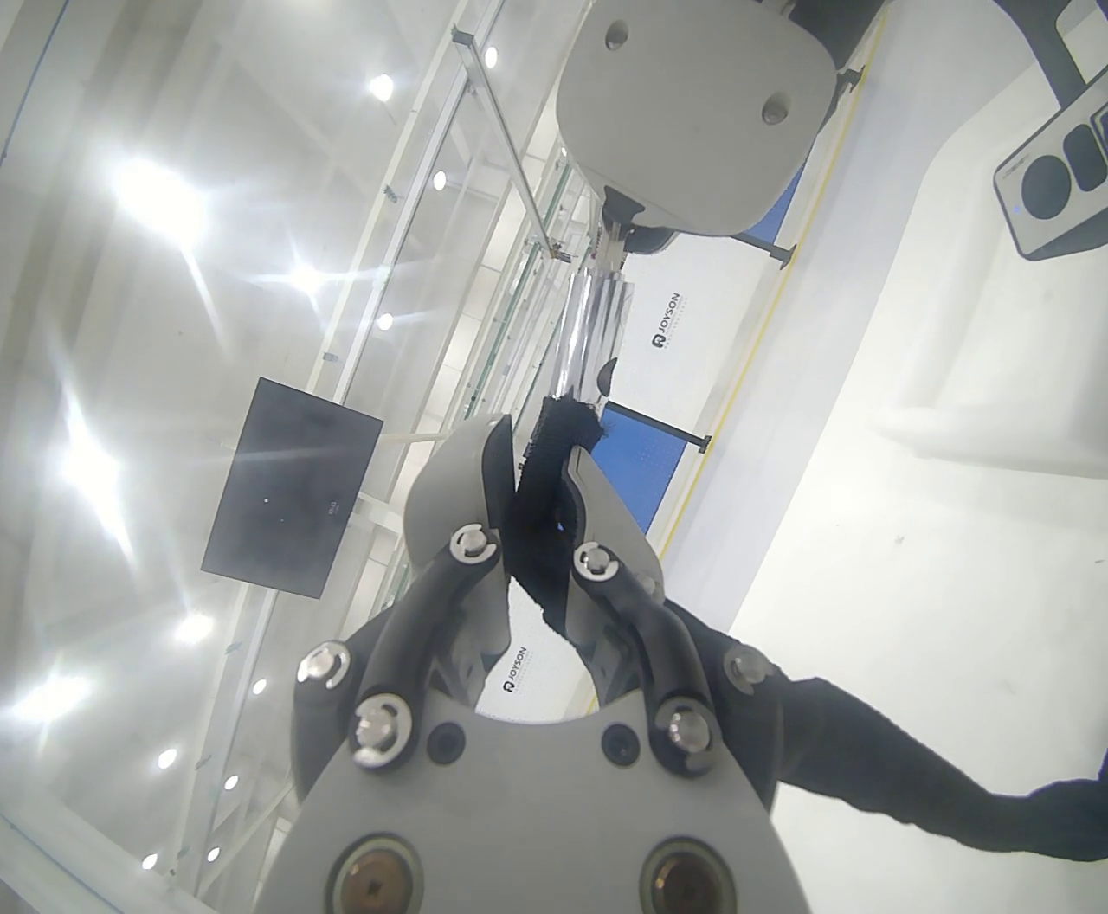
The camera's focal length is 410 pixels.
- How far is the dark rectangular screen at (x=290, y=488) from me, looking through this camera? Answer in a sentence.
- The estimated depth of the dark rectangular screen at (x=290, y=488) from the camera is 3.06 m.
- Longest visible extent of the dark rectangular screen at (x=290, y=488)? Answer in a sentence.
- Tip to tip, the dark rectangular screen at (x=290, y=488) measures about 1.49 m.
